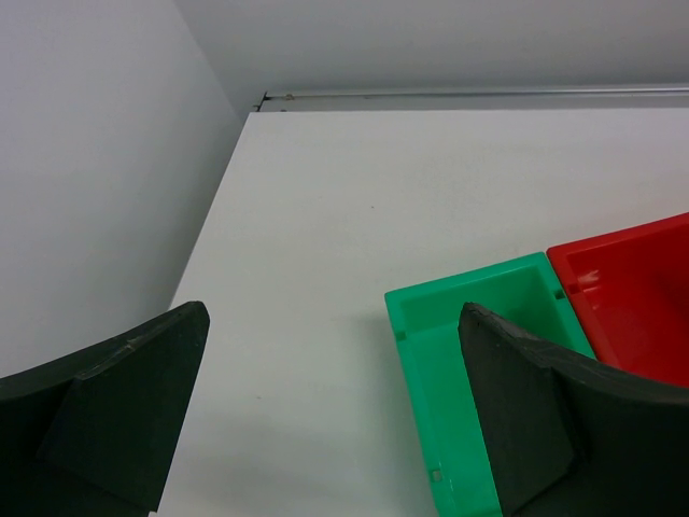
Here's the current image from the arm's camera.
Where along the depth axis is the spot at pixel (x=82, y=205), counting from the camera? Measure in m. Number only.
0.423
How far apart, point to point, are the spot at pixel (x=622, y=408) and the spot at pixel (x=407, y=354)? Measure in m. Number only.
0.226
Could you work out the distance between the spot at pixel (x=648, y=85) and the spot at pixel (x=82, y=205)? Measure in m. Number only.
0.624
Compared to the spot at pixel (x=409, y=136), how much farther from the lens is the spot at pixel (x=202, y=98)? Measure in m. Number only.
0.093
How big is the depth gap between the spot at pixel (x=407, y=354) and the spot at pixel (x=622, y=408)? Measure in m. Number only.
0.222
